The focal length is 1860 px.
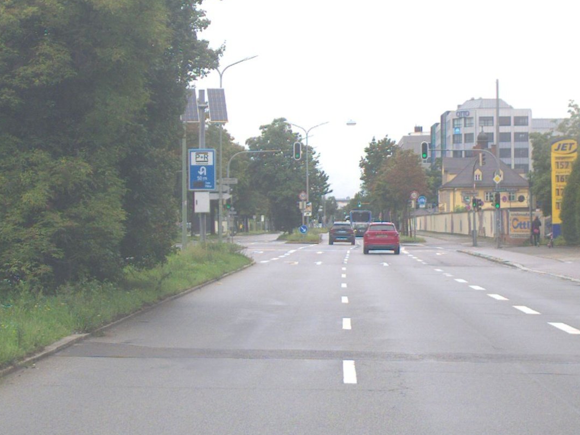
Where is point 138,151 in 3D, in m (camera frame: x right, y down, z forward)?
(-2.65, -1.15, 32.36)

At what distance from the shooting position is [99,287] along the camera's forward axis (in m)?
28.9

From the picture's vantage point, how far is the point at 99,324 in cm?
2331

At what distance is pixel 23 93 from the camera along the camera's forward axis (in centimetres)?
2845

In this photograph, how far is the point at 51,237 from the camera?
24.7 meters

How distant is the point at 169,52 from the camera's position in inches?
1098

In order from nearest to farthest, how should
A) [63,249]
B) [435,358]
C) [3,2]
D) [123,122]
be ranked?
[435,358], [63,249], [123,122], [3,2]

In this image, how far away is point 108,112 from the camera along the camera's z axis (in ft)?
89.4

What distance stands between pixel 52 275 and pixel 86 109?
11.3ft

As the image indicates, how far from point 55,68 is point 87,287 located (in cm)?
319

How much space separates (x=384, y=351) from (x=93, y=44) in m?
6.84

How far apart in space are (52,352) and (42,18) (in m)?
7.03

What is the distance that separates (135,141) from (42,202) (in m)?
3.93

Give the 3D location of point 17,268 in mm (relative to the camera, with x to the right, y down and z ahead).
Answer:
(-3705, 691, 25140)

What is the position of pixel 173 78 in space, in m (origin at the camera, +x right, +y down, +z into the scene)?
(-1.97, -2.33, 31.43)

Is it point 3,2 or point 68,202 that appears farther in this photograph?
point 3,2

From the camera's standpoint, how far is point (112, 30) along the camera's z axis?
85.2ft

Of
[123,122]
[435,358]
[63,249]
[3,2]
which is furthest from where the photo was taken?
[3,2]

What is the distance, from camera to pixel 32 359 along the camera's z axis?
18.1 metres

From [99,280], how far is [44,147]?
262cm

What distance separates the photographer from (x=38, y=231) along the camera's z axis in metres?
24.9

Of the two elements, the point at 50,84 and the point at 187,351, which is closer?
the point at 187,351

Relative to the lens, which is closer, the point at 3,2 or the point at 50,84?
the point at 50,84
